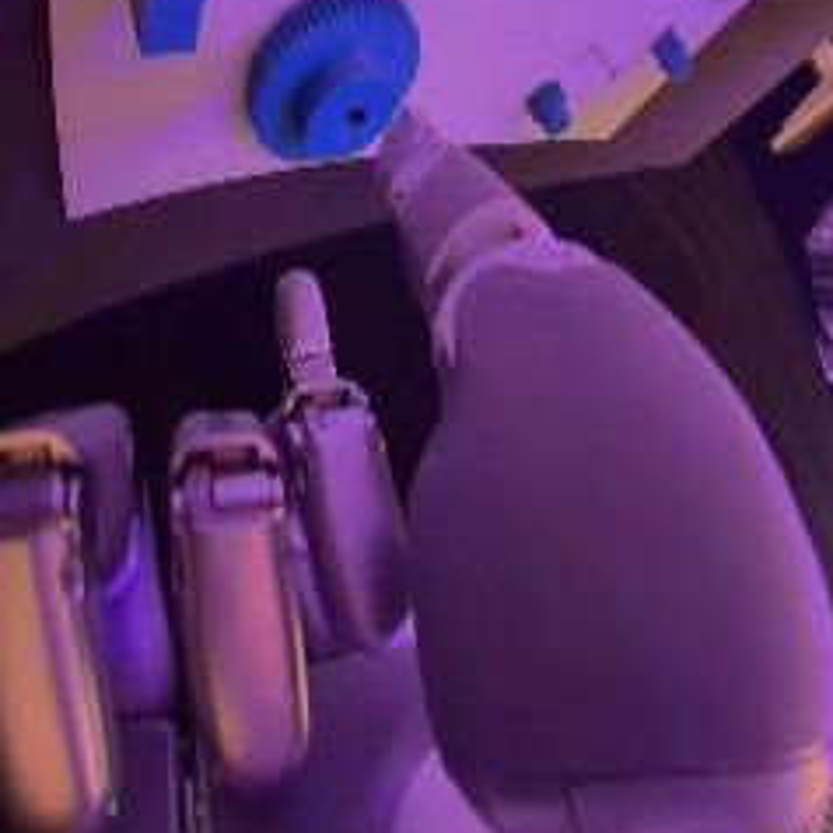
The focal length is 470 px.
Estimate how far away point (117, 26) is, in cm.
9.4
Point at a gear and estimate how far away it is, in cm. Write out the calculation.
Pixel: (334, 68)
Edge pixels: (263, 144), (401, 5)
Span in the image = √((401 − 263)² + (144 − 5)²) = 196 px
True span ≈ 5.7 cm
Depth = focal length × true span / span in the image = 470 × 5.7 / 196 = 13.7 cm
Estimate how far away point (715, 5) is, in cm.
25.2
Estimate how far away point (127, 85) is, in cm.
11.1
